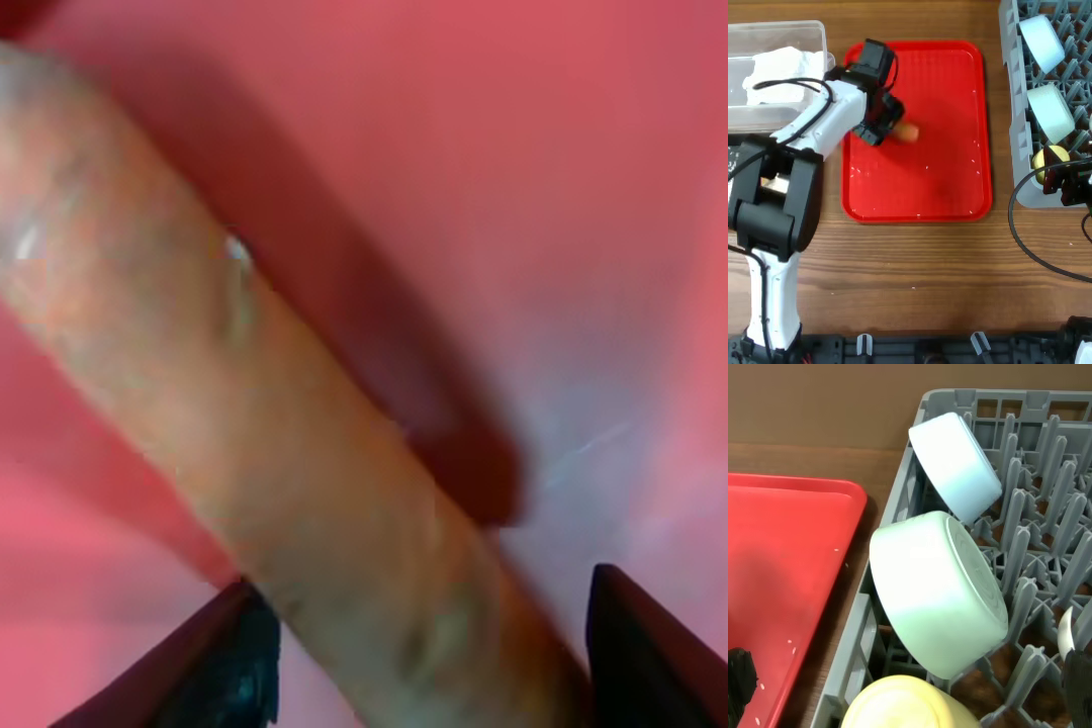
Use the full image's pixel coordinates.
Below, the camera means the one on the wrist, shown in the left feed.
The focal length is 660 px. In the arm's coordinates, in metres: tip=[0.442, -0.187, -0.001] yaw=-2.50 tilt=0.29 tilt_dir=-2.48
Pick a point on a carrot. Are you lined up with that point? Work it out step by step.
Carrot: pixel (193, 347)
Where the gripper would land: (429, 597)
Gap right in the image ≈ -0.026 m
Gap up in the image ≈ 0.046 m
Image right, in the arm's axes = (cos(yaw), sin(yaw)) = (cos(-2.50), sin(-2.50)) = (-0.801, -0.598)
Image up, in the arm's axes = (-sin(yaw), cos(yaw)) = (0.598, -0.801)
Move = gap right · image right + gap up · image up = -0.026 · (-0.801, -0.598) + 0.046 · (0.598, -0.801) = (0.048, -0.021) m
New position = tip + move = (0.442, -0.187) + (0.048, -0.021) = (0.490, -0.208) m
Length of the move = √(0.048² + (-0.021)²) = 0.052 m
Lined up (within 0.02 m)? 0.052 ≥ 0.02, so no
